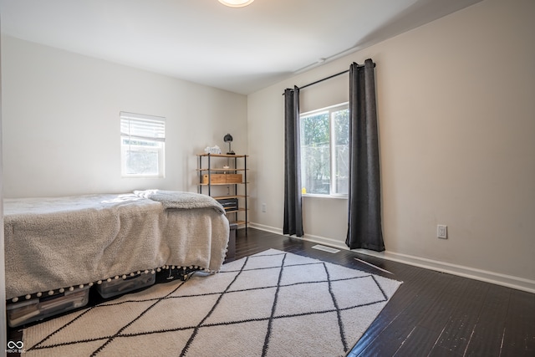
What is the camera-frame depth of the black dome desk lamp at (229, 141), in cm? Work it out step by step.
Opposite edges: (227, 133), (230, 154)
Physical span across the line of sight ≈ 34.3 cm
Span in pixels = sqrt((230 - 227)^2 + (154 - 133)^2) = 21 px
Focal length ≈ 260 px
Depth = focal length * physical span / span in pixels = 260 * 34.3 / 21 = 424.7 cm
